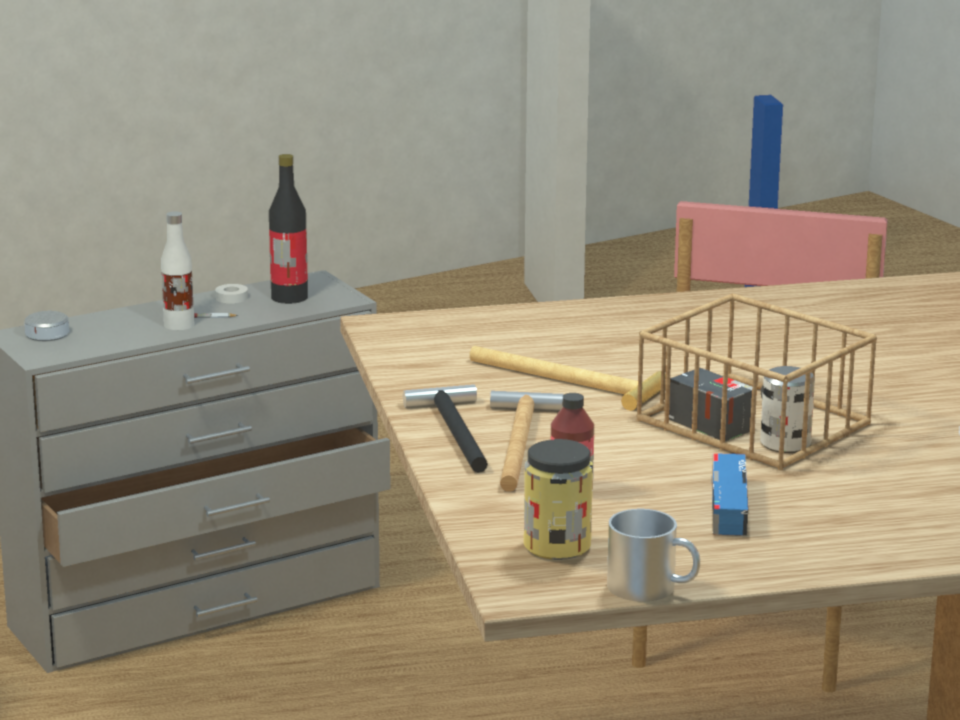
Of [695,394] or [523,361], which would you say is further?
[523,361]

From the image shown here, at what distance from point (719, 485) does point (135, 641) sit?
187.2 centimetres

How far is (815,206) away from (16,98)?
106.42 inches

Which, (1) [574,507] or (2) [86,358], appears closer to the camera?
(1) [574,507]

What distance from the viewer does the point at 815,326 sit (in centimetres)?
351.4

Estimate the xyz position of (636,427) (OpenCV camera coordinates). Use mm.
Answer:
(233, 100, 3486)

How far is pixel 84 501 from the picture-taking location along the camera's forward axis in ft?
15.537

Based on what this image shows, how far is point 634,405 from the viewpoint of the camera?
3538 mm

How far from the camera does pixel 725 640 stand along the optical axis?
478.9cm

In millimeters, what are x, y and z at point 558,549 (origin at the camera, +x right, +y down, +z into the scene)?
(103, 248, 3061)

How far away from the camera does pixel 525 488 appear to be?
3.067 m

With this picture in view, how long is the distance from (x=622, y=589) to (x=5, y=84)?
3.498 metres

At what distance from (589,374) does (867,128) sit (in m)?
4.167

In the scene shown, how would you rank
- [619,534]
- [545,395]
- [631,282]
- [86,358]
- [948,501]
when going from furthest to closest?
[631,282], [86,358], [545,395], [948,501], [619,534]

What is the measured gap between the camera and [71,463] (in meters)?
4.512

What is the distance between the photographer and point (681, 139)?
719.4cm

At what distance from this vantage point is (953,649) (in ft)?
14.231
